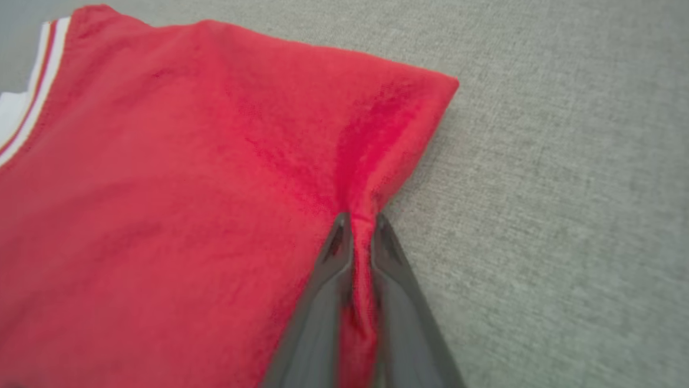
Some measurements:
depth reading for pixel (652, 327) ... 3 in.
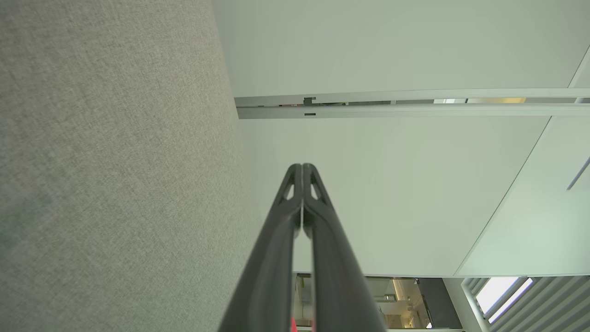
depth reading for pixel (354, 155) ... 30 in.
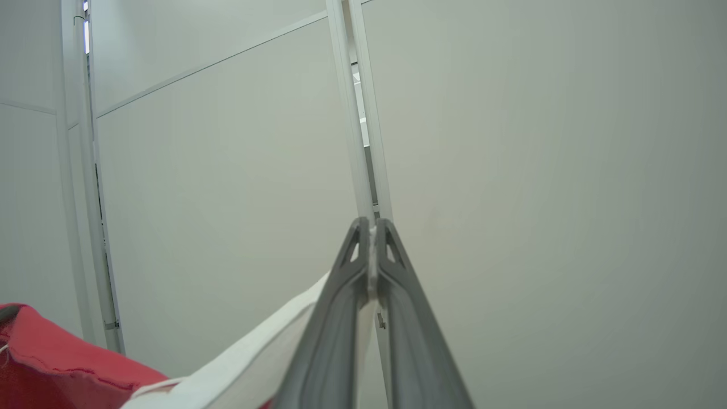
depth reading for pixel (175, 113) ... 26 in.
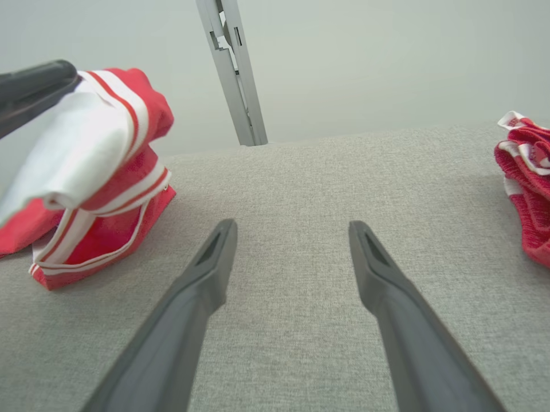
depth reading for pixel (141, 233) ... 10 in.
